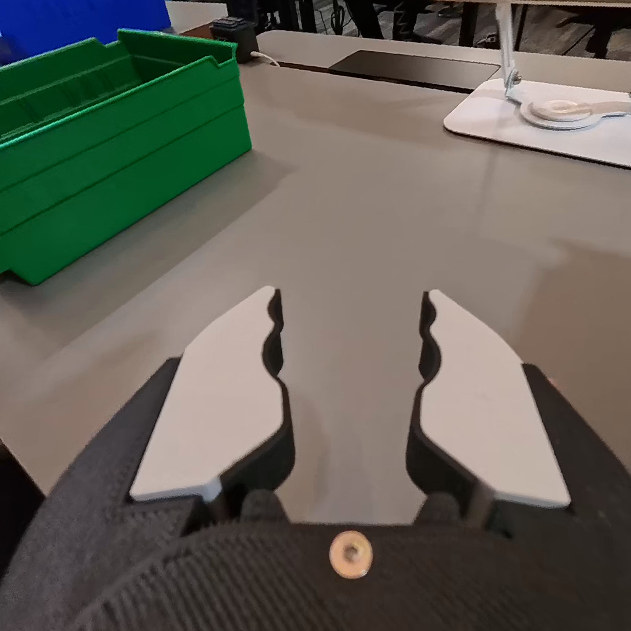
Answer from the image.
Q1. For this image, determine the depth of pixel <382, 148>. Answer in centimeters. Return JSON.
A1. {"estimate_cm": 39.1}

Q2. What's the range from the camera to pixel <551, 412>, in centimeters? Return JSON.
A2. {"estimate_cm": 7.4}

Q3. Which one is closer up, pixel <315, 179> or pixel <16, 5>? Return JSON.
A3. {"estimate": "pixel <315, 179>"}

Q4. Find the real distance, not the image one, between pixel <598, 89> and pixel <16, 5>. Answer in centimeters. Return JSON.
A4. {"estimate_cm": 81.1}

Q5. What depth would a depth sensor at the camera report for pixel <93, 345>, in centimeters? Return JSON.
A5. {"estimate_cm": 27.5}

